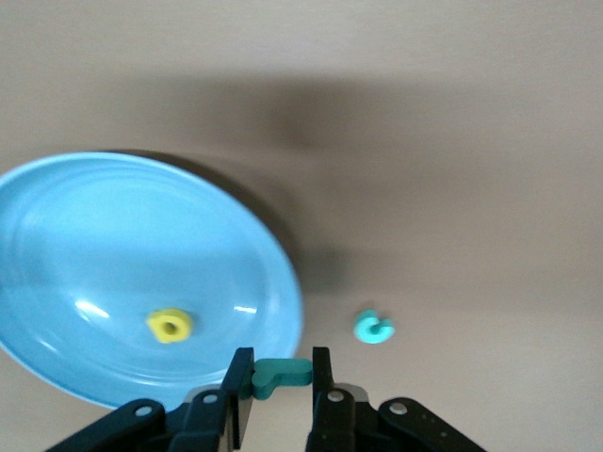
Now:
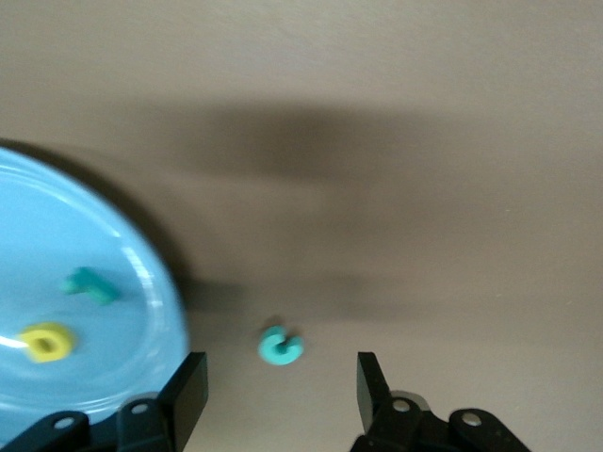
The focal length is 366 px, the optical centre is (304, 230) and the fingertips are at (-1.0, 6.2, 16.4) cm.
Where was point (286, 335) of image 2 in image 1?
[379, 317]
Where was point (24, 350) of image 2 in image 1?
[151, 333]
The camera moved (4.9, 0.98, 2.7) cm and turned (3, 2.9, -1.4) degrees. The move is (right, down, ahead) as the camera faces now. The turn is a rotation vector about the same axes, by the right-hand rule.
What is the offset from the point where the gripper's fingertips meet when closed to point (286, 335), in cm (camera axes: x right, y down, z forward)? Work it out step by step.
Same point in image 1: (379, 317)
Lens distortion: small
Corrected for the turn = (379, 317) rotated by (-3, -2.9, 1.4) degrees = (358, 338)
Parallax in x = 358 - 286 = 72 px
Pixels from centre = 358 - 304 = 54 px
Depth = (focal length · move right - pixels from centre · move ahead) / parallax = (366 · 4.9 - 54 · 2.7) / 72 = (1793.4 - 145.8) / 72 = 1647.6 / 72 = 22.9 cm
Right of the camera = (x - centre x) · depth / focal length = (286 - 304) · 22.9 / 366 = -1.1 cm
Down from the camera = (y - centre y) · depth / focal length = (335 - 230) · 22.9 / 366 = 6.6 cm
Offset = (right, down, depth) - fingertips = (-1.1, 6.6, 22.9) - (-1.0, 6.2, 16.4) = (-0.1, 0.4, 6.5) cm
Would the fingertips close on that exact spot? no
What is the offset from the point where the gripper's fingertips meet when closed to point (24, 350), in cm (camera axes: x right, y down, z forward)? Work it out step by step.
Same point in image 1: (151, 333)
Lens distortion: small
Corrected for the turn = (151, 333) rotated by (-3, -2.9, 1.4) degrees = (123, 353)
Parallax in x = 123 - 24 = 99 px
Pixels from centre = 123 - 304 = -181 px
Depth = (focal length · move right - pixels from centre · move ahead) / parallax = (366 · 4.9 - (-181) · 2.7) / 99 = (1793.4 - (-488.7)) / 99 = 2282.1 / 99 = 23.1 cm
Right of the camera ≈ -17.9 cm
Down from the camera ≈ 7.7 cm
Offset = (right, down, depth) - fingertips = (-17.9, 7.7, 23.1) - (-1.0, 6.2, 16.4) = (-16.9, 1.5, 6.7) cm
Would the fingertips close on that exact spot? no
